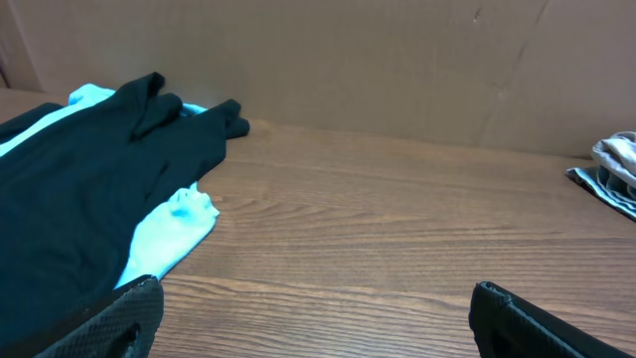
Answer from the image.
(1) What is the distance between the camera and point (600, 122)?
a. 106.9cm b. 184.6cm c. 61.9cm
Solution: c
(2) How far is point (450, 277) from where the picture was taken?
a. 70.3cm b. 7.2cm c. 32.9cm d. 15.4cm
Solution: c
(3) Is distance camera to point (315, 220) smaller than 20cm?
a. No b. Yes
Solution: a
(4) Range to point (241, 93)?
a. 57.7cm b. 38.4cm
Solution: a
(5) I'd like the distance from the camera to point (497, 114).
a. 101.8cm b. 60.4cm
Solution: b
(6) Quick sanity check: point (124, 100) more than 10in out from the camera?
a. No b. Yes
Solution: b
